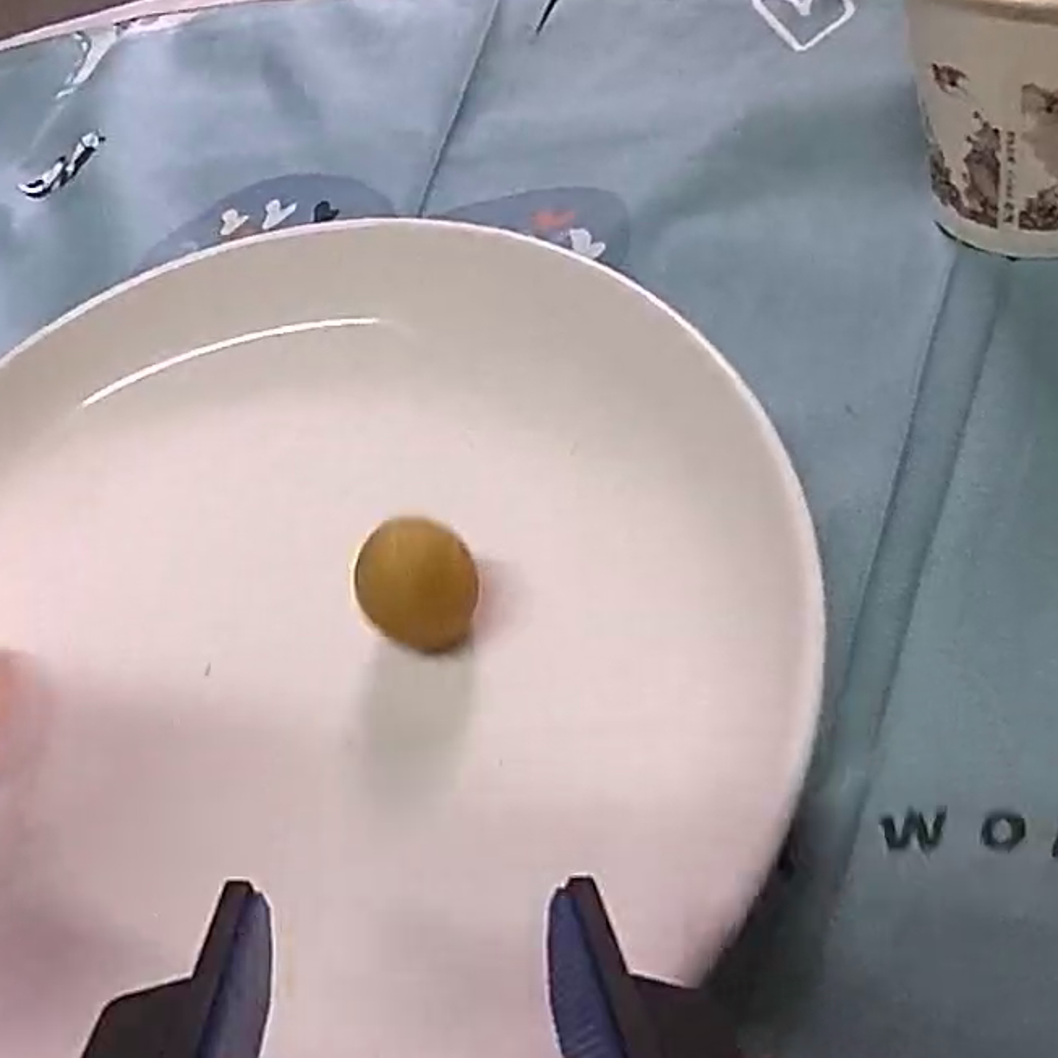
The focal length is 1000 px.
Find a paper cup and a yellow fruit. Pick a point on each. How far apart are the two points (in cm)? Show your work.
Paper cup: at (1013, 34), depth: about 18.0 cm
Yellow fruit: at (410, 575), depth: about 20.2 cm
Gap across the image: about 20.6 cm
Depth gap = 20.2 - 18.0 = 2.2 cm
Total distance = sqrt(gap across the image^2 + depth gap^2) = sqrt(20.6^2 + 2.2^2) = 20.7 cm
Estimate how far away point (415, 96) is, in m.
0.34
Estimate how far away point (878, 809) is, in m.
0.18
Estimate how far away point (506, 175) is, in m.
0.30
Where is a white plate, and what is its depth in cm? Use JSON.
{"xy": [141, 509], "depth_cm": 26.3}
